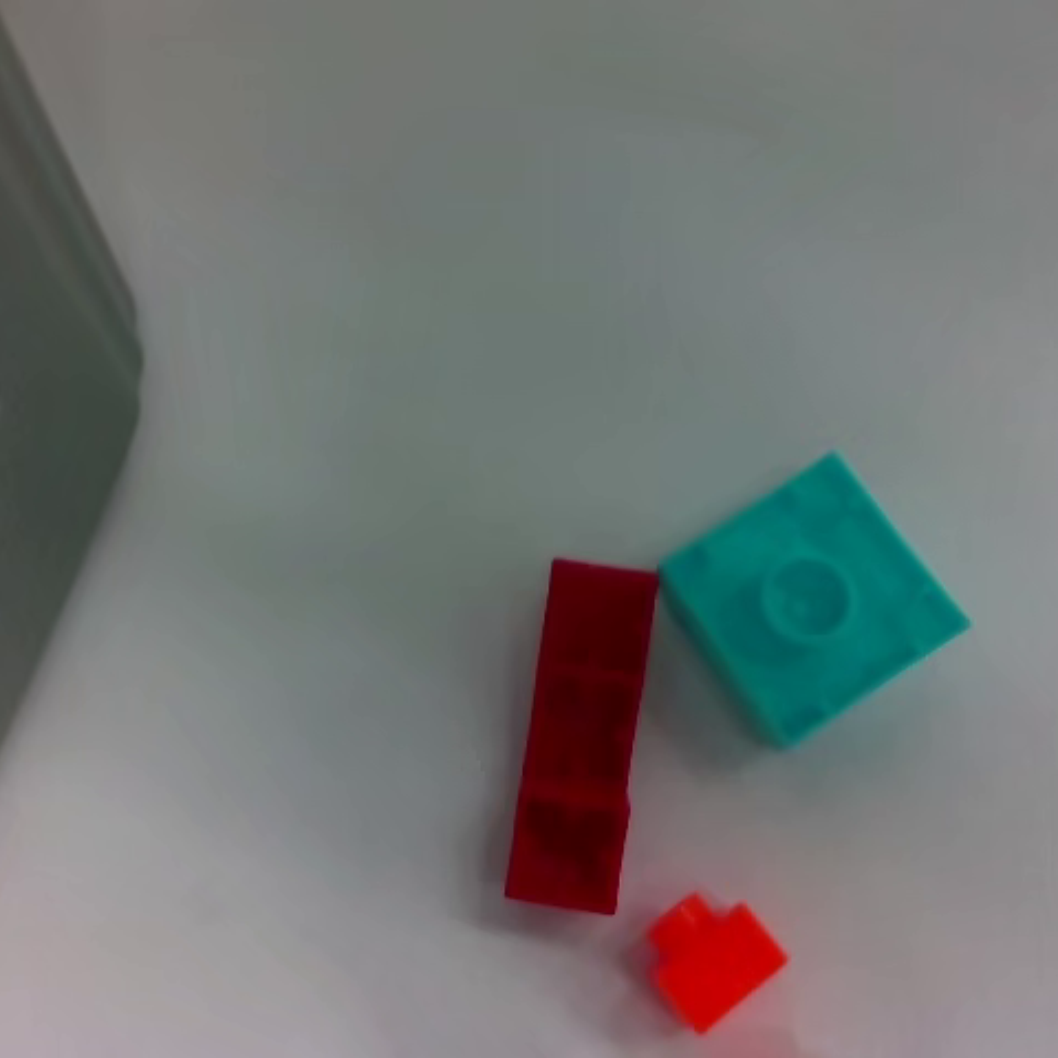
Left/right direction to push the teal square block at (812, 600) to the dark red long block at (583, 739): left.
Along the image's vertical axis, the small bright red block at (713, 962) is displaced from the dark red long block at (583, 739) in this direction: down.
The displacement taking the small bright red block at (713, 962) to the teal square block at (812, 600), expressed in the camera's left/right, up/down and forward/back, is 1.8 cm to the right, 4.8 cm up and 1.5 cm forward.
